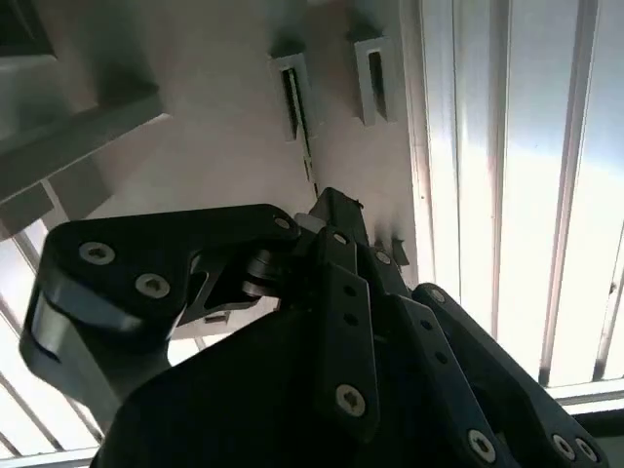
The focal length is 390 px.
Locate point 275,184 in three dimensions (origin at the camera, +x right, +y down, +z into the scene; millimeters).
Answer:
(-19, -25, 207)

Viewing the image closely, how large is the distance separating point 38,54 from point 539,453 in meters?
0.227

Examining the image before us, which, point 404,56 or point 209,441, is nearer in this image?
point 209,441

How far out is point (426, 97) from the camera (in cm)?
19.1

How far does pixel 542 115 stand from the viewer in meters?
0.195

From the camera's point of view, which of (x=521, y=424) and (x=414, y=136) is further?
(x=414, y=136)

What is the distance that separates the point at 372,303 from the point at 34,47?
0.182 m

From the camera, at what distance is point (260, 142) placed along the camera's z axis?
0.197 metres

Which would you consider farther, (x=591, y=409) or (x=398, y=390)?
(x=591, y=409)

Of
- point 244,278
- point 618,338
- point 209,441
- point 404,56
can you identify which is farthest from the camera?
point 618,338

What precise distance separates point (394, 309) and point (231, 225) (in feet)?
0.159

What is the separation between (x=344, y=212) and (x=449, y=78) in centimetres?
9.5

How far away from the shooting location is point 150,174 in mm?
204

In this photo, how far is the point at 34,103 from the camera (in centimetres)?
18.6

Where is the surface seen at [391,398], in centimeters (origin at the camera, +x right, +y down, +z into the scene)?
(1.6, 3.4, 7.8)

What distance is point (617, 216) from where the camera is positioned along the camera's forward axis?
0.224m

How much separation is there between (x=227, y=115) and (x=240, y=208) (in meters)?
0.093

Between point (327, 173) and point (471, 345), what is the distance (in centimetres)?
12.2

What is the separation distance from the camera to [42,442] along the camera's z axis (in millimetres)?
323

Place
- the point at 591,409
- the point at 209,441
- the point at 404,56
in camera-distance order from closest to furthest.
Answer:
the point at 209,441 → the point at 404,56 → the point at 591,409

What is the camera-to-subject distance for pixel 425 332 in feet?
0.298

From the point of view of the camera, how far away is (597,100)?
19.2cm

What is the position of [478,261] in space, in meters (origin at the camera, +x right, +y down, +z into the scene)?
(0.104, 0.019, 0.239)
